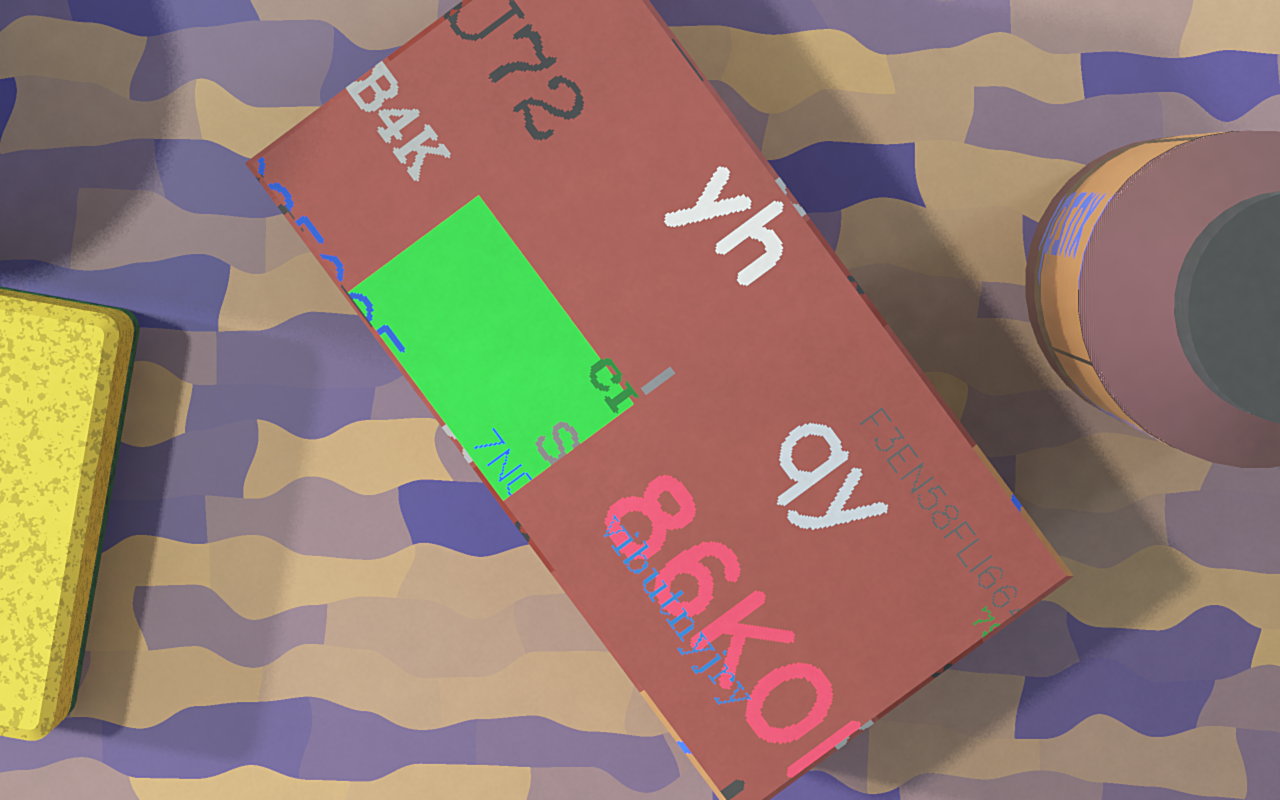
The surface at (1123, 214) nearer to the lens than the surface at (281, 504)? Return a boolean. True
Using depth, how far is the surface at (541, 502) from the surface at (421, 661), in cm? 8.4 cm
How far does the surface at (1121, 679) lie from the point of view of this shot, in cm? 62.0 cm
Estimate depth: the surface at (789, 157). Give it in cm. 61.6 cm
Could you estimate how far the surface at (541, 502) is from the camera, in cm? 54.4 cm
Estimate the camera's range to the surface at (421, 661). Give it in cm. 62.0 cm
